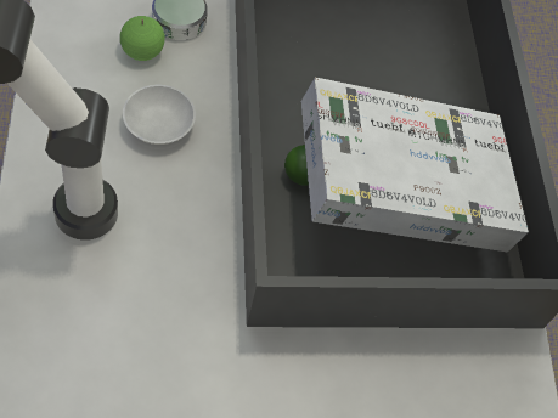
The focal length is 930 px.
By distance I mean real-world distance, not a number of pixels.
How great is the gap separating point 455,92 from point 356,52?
0.541 ft

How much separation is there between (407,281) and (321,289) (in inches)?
4.16

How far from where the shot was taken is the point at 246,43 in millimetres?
1280

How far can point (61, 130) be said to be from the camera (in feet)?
3.410

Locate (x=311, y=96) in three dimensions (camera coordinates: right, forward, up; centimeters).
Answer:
(4.3, 122.1, 14.8)

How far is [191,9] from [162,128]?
0.209 m

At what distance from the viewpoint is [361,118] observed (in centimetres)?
121.0

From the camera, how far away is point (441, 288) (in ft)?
3.683

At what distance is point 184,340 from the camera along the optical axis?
117.4 centimetres

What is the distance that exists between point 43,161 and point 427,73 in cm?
60.1

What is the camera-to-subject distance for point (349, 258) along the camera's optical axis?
1.261 meters

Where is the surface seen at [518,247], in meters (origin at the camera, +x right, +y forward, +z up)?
(0.335, 1.302, -0.054)

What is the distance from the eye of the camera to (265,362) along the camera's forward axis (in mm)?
1173

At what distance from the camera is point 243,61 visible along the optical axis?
1309 mm

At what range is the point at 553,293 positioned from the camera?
1.151 m

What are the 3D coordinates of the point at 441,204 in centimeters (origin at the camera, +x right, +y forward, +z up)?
(20.6, 117.5, 0.5)
